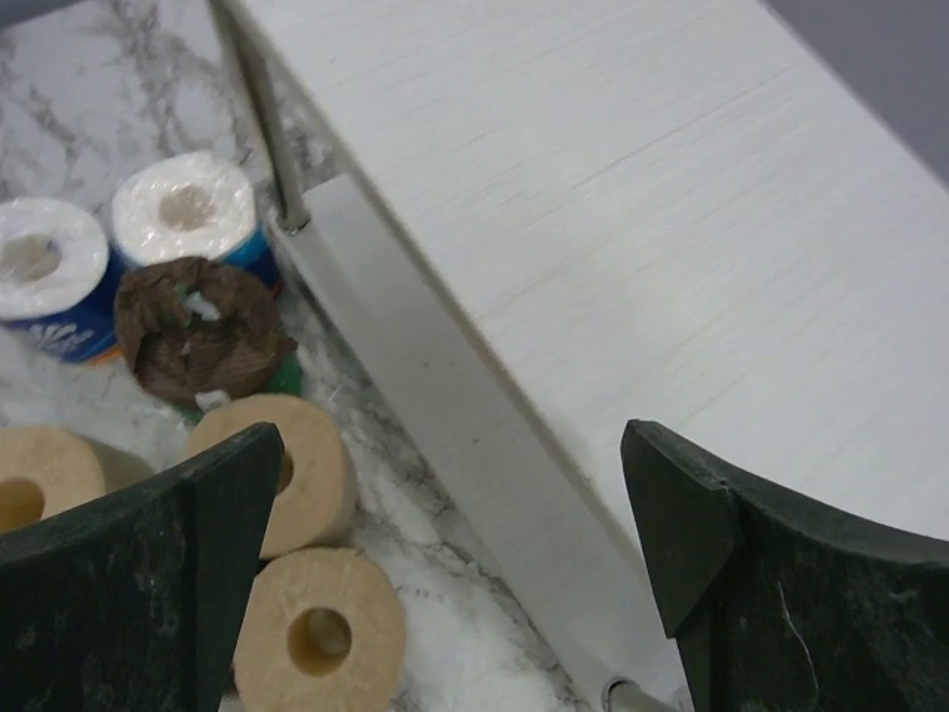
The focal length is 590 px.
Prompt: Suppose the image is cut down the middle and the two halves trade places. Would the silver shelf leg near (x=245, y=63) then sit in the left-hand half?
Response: No

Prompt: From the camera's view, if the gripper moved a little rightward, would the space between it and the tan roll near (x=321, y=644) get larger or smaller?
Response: Larger

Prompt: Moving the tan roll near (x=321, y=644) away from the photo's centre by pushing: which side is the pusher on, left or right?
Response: Right

